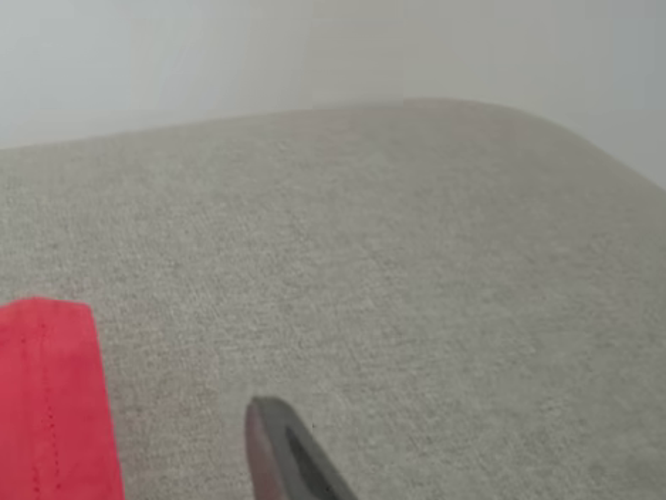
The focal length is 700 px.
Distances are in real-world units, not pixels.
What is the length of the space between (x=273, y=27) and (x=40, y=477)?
0.400 meters

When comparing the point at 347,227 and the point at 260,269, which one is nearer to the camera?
the point at 260,269

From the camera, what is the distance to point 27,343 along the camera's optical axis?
158 millimetres

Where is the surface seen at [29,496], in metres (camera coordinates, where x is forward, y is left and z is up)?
(0.127, 0.060, -0.049)

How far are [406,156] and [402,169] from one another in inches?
0.54

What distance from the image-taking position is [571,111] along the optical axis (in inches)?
23.71

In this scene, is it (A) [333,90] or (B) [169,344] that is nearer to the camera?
(B) [169,344]

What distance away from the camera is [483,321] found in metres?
0.218

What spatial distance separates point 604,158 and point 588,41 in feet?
0.826

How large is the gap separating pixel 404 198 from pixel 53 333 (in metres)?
0.154

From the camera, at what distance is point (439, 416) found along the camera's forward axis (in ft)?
0.590

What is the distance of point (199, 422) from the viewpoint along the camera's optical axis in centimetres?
16.3

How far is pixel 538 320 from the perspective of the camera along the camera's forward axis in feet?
0.734

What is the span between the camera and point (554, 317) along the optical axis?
226 mm

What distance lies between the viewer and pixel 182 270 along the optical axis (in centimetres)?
21.8

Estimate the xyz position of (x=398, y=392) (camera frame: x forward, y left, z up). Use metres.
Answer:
(0.185, -0.017, -0.036)

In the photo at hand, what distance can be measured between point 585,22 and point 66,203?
16.98 inches

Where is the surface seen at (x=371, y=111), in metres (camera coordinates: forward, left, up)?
(0.382, -0.016, 0.066)

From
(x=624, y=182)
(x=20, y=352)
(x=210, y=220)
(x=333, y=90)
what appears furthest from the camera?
(x=333, y=90)

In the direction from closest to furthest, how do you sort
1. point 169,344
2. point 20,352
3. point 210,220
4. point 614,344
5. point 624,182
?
point 20,352 < point 169,344 < point 614,344 < point 210,220 < point 624,182

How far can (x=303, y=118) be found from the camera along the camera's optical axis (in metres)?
0.360

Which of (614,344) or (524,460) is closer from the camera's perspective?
(524,460)

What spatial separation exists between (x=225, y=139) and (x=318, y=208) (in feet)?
0.267
